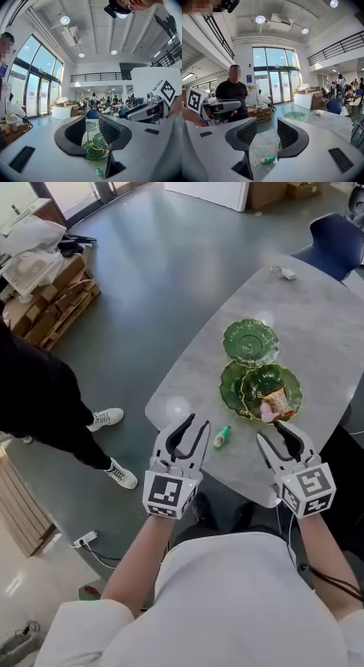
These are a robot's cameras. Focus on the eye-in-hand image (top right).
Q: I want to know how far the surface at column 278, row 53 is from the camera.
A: approximately 347cm
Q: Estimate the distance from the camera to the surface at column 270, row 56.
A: approximately 328cm
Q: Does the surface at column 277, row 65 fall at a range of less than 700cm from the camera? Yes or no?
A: yes
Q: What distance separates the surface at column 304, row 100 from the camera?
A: approximately 259cm
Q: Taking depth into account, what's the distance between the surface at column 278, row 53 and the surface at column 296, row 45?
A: approximately 166cm
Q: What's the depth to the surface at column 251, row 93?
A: approximately 258cm
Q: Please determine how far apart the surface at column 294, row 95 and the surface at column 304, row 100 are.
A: approximately 99cm
